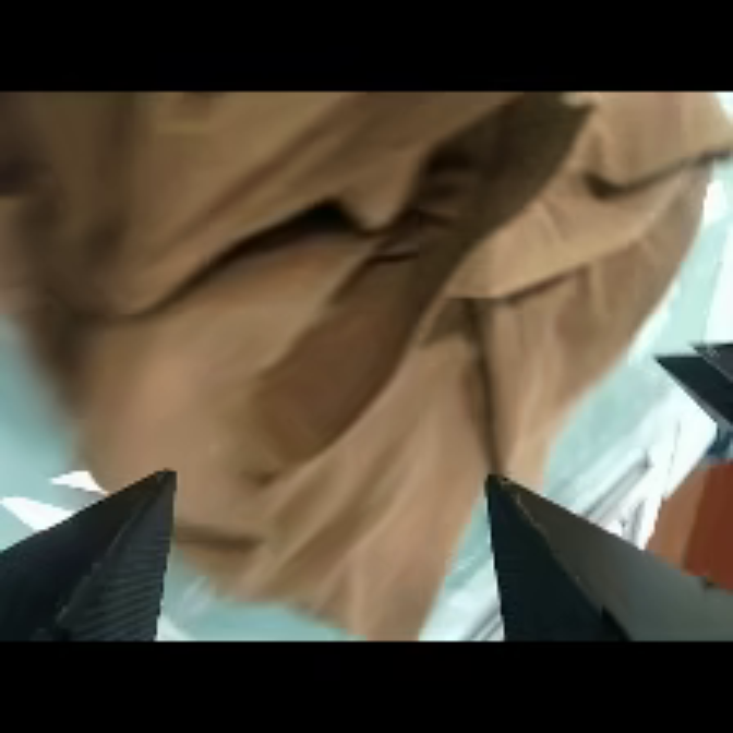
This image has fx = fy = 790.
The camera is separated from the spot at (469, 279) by 33.2 centimeters.
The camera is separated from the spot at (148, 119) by 20.2 centimeters.
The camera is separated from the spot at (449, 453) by 41.2 centimeters.
